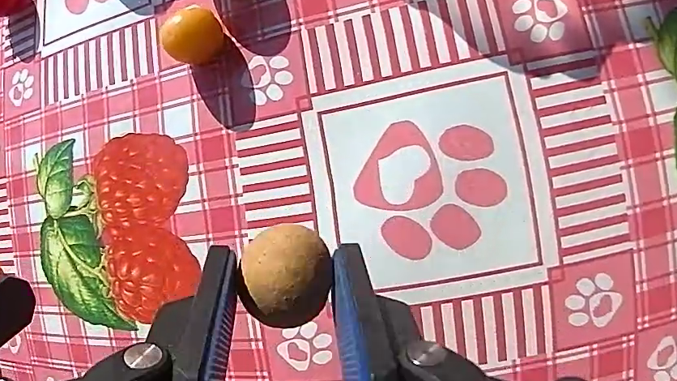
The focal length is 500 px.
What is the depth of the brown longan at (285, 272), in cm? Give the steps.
Actual span ≈ 2.5 cm
Edges: (285, 224), (285, 328)
Span in the image = 328 - 224 = 104 px
Distance from the camera = focal length · actual span / span in the image = 500 · 2.5 / 104 = 12.0 cm
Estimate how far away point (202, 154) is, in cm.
18.1
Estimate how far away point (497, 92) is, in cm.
14.8
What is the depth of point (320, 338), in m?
0.158
